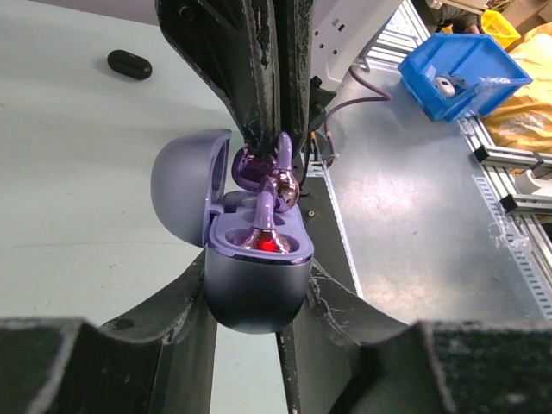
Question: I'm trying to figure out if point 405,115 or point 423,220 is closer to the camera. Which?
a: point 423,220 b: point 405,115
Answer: a

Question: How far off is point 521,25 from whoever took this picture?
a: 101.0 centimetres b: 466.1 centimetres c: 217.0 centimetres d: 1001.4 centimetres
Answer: c

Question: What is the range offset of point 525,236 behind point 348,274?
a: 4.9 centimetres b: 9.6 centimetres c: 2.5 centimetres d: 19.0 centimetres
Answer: d

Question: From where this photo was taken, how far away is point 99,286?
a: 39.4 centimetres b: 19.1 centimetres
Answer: a

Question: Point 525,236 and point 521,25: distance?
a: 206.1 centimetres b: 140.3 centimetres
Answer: a

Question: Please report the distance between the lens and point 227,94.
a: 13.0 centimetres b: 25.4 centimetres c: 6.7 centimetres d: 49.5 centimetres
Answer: a

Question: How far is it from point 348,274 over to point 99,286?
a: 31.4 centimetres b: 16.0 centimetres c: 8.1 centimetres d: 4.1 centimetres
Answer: a

